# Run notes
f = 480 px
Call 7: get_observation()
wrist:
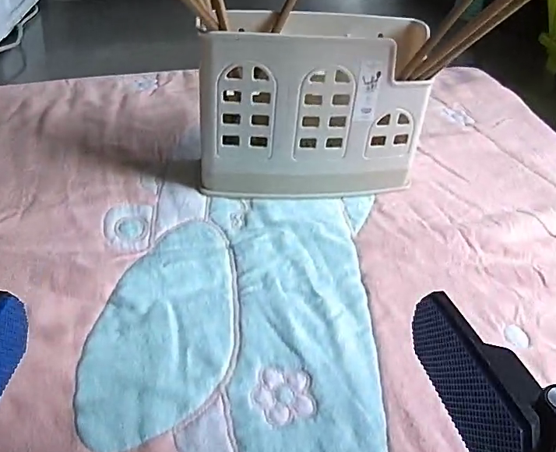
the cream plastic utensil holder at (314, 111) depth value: 14.4 inches
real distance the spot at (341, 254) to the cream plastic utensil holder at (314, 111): 4.4 inches
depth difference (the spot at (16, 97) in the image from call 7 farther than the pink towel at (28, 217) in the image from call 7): 6.2 inches
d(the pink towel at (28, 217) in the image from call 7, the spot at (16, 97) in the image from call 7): 9.7 inches
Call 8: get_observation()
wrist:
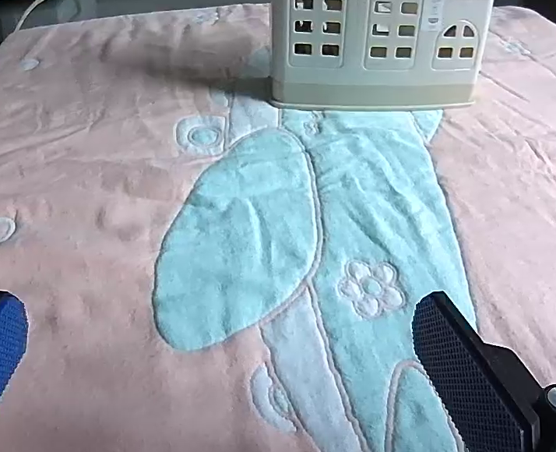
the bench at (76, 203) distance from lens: 11.9 inches
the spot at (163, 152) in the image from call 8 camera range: 13.6 inches
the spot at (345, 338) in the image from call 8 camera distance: 9.6 inches
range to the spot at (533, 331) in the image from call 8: 9.6 inches
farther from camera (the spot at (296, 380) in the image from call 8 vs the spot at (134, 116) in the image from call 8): the spot at (134, 116) in the image from call 8
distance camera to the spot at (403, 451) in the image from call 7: 9.7 inches
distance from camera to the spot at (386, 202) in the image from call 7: 16.5 inches
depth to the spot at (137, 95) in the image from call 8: 16.1 inches
